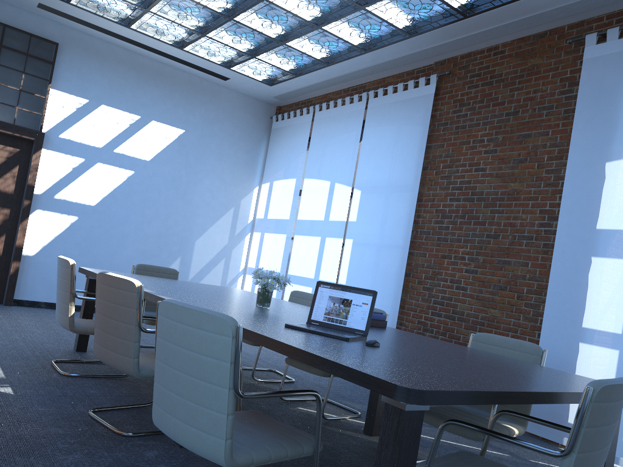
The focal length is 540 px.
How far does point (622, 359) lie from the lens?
14.4ft

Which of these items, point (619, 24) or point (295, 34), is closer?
point (619, 24)

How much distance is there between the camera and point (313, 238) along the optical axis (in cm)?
806

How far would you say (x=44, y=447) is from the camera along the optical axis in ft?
9.18

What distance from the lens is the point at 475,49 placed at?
623cm

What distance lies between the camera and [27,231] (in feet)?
24.6

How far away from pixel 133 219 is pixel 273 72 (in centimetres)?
311

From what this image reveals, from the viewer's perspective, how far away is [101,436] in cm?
309

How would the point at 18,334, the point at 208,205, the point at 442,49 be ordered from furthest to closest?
the point at 208,205
the point at 442,49
the point at 18,334

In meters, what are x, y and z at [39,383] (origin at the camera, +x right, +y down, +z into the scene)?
(-1.99, 0.94, 3.95)

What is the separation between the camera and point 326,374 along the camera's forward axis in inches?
167

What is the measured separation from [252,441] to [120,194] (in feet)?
22.2

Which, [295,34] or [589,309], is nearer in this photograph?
[589,309]

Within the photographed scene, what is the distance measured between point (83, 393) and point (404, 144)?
4727mm

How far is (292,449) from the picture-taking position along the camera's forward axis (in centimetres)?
226

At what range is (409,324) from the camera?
20.9 ft

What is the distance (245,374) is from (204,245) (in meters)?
3.98

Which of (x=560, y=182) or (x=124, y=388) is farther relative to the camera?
(x=560, y=182)

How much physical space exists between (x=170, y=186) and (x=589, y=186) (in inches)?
241

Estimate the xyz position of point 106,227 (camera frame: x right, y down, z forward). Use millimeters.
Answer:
(-3089, -421, 8134)

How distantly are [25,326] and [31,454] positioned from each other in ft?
12.6

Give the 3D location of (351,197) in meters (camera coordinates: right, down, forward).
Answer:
(0.62, -0.89, 8.39)

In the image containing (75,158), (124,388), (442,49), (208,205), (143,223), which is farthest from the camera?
(208,205)
